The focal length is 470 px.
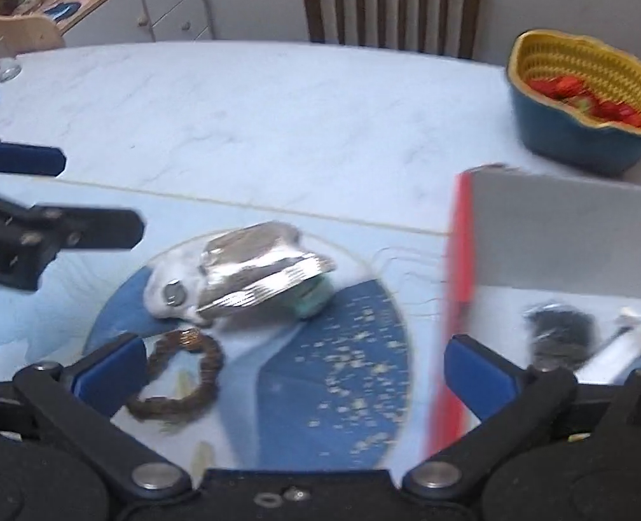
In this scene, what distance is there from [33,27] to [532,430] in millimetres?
974

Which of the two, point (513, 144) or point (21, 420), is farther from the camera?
point (513, 144)

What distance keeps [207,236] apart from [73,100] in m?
0.371

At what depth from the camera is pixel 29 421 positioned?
71mm

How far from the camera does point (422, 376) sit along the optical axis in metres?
0.313

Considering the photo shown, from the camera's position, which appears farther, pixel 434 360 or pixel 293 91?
pixel 293 91

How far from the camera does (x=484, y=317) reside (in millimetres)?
333

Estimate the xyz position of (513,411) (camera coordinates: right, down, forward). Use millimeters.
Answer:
(34, 27, 76)

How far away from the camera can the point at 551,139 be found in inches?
15.77

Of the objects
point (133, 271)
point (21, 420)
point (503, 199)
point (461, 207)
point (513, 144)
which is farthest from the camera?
point (513, 144)

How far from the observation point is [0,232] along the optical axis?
0.141 m

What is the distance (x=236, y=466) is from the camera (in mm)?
281

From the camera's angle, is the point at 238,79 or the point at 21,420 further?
the point at 238,79

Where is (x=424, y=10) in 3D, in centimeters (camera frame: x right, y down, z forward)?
(27.5, -63.7, 107.7)

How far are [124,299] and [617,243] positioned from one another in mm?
385

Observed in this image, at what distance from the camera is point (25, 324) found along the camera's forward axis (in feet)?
1.169

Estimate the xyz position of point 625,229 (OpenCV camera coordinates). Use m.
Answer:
(0.212, -0.018, 0.279)

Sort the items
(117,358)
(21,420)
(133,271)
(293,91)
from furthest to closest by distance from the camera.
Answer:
(293,91), (133,271), (117,358), (21,420)

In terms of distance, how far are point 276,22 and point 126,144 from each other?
37.41 inches

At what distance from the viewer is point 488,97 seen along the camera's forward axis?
50.7 cm

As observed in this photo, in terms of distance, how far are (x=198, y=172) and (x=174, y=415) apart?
0.824ft

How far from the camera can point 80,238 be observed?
0.612ft

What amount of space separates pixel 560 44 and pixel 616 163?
0.552 feet
